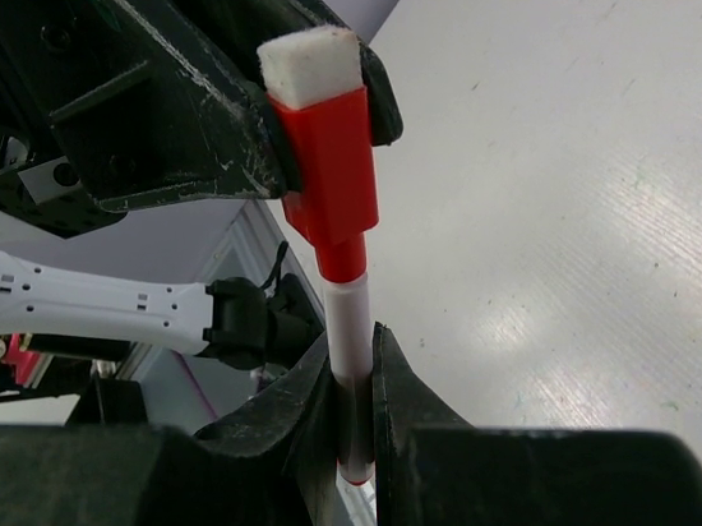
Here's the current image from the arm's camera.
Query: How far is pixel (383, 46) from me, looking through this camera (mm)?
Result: 679 mm.
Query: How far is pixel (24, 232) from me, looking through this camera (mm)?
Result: 278 mm.
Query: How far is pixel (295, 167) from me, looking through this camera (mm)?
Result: 74 mm.
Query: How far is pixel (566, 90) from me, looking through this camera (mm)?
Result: 462 mm.
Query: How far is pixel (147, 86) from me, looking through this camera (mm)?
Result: 98 mm.
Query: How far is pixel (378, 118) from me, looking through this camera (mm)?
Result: 77 mm.
